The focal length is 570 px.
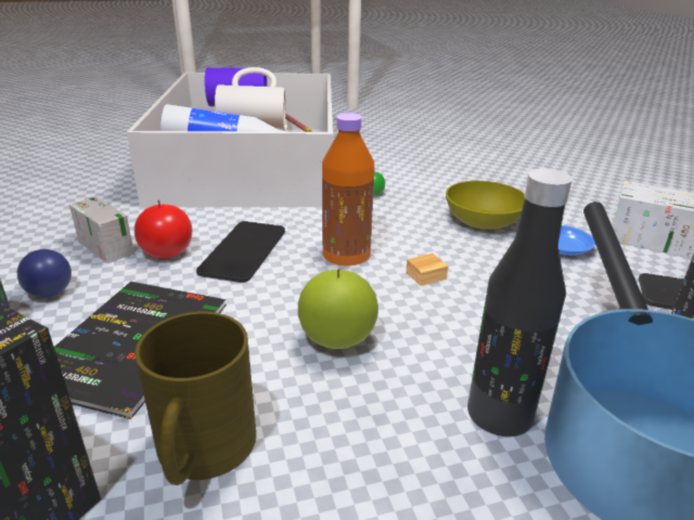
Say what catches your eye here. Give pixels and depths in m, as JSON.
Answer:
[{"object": "box", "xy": [102, 229], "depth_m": 0.712}, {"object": "book", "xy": [113, 342], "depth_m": 0.583}, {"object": "ball", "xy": [43, 273], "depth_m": 0.635}, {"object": "bottle", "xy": [522, 313], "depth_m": 0.431}]

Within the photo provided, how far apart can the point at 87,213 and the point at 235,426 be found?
1.390 feet

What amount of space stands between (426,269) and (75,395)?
40.7 cm

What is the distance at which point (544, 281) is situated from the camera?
42.2 centimetres

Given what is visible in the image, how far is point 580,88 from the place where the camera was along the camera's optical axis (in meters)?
1.618

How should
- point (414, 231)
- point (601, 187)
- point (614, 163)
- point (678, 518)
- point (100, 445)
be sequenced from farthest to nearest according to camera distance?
point (614, 163) > point (601, 187) > point (414, 231) > point (100, 445) > point (678, 518)

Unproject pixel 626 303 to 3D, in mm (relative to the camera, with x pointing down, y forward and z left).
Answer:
(40, 513, -253)

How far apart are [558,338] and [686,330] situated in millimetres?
141

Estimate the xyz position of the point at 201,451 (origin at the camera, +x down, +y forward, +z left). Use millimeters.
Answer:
(147, 435, 112)

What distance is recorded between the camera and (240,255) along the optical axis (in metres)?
0.745

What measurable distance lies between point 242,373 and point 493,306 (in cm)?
20.2

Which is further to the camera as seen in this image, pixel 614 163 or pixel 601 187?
pixel 614 163

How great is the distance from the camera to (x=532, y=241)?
416mm

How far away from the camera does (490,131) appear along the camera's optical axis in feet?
4.107

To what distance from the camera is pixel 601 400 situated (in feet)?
1.740

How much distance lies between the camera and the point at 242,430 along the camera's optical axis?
0.452 m

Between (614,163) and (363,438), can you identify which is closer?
(363,438)

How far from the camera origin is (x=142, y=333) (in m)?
0.597
